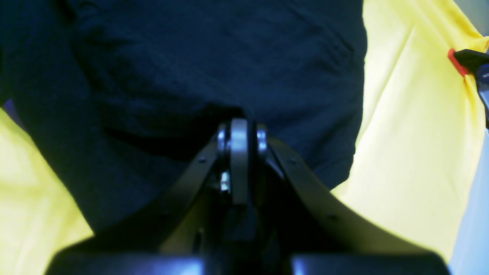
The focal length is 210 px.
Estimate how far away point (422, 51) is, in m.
0.333
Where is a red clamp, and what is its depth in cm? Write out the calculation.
Position in the image: (455, 60)
Edges: (449, 50), (465, 75)
Span in pixels = sqrt((465 - 449)^2 + (75 - 50)^2) = 30 px
Physical span: about 5.3 cm
Depth = focal length * physical span / span in pixels = 210 * 5.3 / 30 = 37.1 cm
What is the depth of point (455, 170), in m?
0.304
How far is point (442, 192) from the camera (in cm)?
28.4
